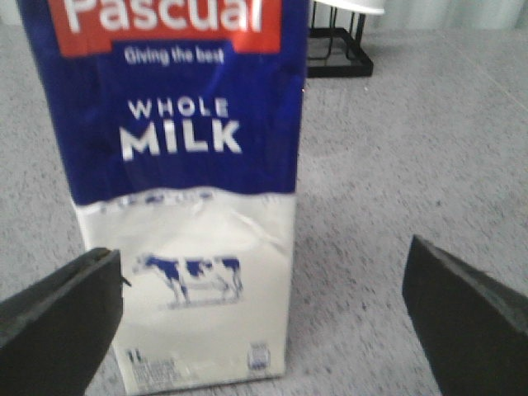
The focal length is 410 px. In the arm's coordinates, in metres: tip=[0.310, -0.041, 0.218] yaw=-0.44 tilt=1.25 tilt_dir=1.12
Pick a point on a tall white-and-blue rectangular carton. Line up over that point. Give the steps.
Tall white-and-blue rectangular carton: pixel (177, 190)
Going straight down, the gripper lands: below the picture
Error right in the picture ≈ -0.029 m
Error up in the picture ≈ 0.031 m
Picture right, in the arm's axes = (cos(yaw), sin(yaw)) = (cos(-0.44), sin(-0.44)) = (0.905, -0.426)
Picture up, in the arm's axes = (-sin(yaw), cos(yaw)) = (0.426, 0.905)
Move = error right × picture right + error up × picture up = -0.029 × (0.905, -0.426) + 0.031 × (0.426, 0.905) = (-0.013, 0.040) m
Goal = tip + move = (0.310, -0.041) + (-0.013, 0.040) = (0.297, -0.001) m
Distance to move = √((-0.013)² + 0.040²) = 0.042 m
Lined up before moving (within 0.02 m)? 0.042 ≥ 0.02, so no
